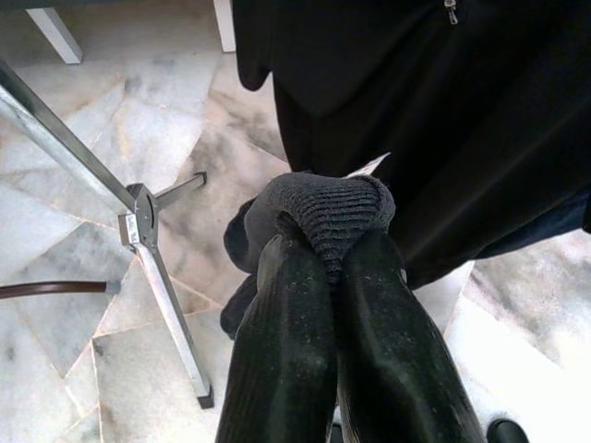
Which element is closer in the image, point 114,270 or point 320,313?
point 320,313

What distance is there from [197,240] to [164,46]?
0.572 meters

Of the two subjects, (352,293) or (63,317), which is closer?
(352,293)

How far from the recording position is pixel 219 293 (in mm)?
746

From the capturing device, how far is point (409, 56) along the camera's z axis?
270 millimetres

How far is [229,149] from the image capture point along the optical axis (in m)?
0.880

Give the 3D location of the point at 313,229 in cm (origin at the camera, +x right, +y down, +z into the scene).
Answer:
(0.3, 0.1, 7.6)

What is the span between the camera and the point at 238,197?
832mm

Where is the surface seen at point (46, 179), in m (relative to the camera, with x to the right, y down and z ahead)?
(-0.572, -0.098, 0.849)

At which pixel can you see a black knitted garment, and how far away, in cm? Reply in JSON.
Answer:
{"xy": [324, 212], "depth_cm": 7.7}

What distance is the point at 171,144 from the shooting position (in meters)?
0.885

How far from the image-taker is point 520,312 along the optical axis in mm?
742

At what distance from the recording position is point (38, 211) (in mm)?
818

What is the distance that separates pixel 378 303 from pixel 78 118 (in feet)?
3.441

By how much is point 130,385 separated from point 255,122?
0.618m

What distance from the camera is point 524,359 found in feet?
2.326

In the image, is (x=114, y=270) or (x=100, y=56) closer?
(x=114, y=270)

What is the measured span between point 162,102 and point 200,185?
263 mm
